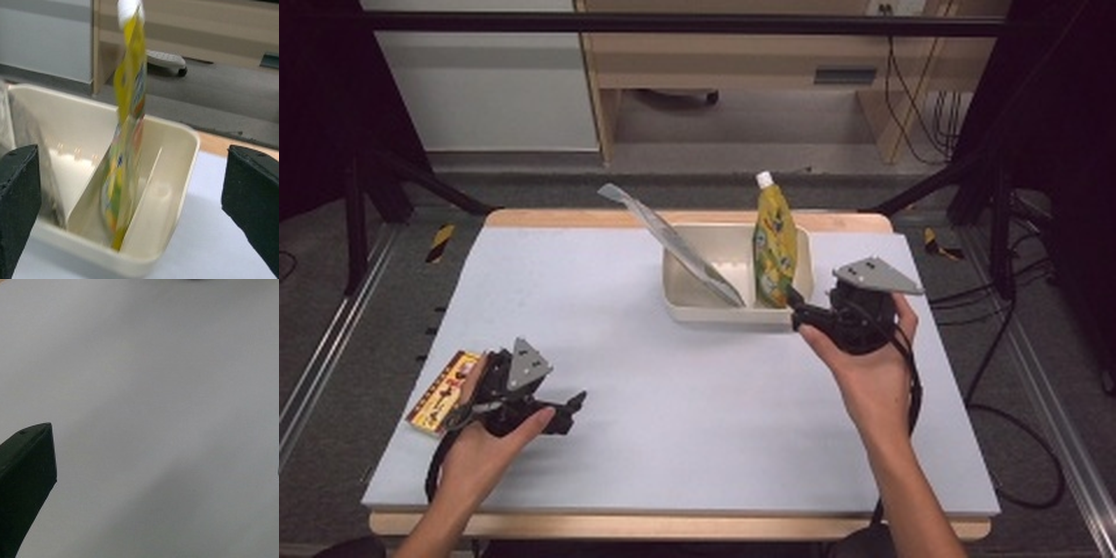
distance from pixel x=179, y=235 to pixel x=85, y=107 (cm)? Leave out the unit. 17.7
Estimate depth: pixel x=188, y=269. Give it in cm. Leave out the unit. 28.2
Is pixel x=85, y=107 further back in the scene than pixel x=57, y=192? Yes.
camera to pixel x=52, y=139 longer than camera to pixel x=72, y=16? No.
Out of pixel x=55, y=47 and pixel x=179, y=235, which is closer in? pixel x=179, y=235
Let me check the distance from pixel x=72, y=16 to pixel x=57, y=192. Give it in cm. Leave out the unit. 129.4
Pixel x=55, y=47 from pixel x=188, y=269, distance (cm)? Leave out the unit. 144.4
